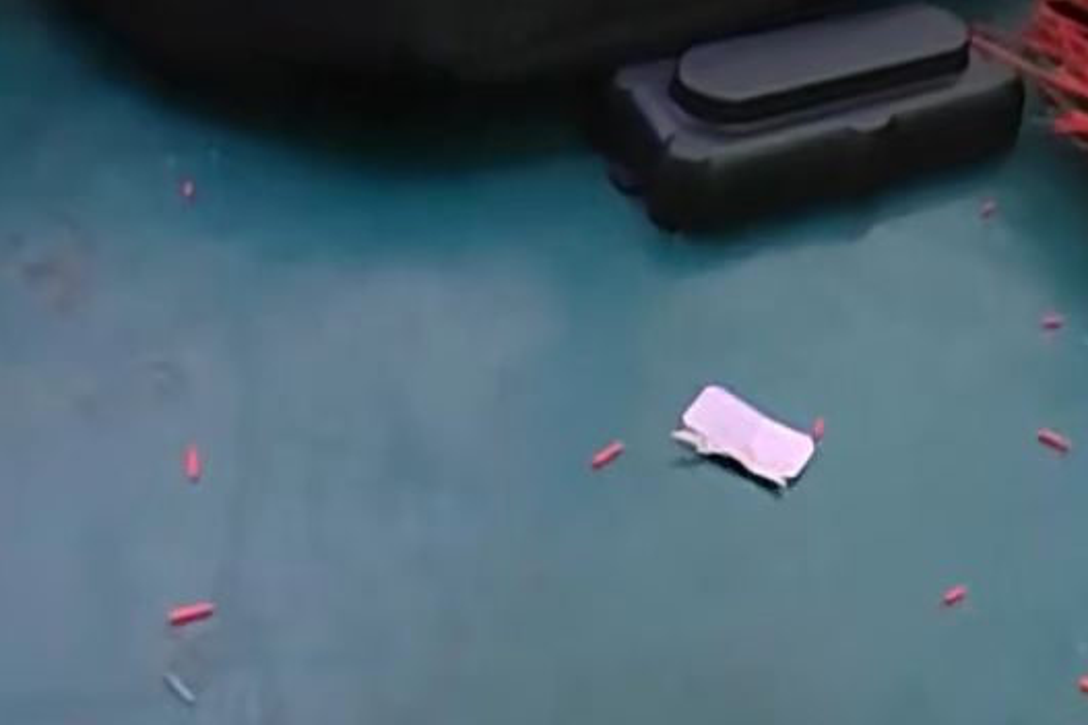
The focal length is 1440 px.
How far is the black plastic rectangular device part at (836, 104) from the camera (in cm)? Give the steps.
Edges: (610, 178), (1020, 75)
Real size ≈ 10.5 cm
Apparent size = √((1020 - 610)² + (178 - 75)²) = 423 px
Depth = focal length × real size / apparent size = 1440 × 10.5 / 423 = 35.7 cm
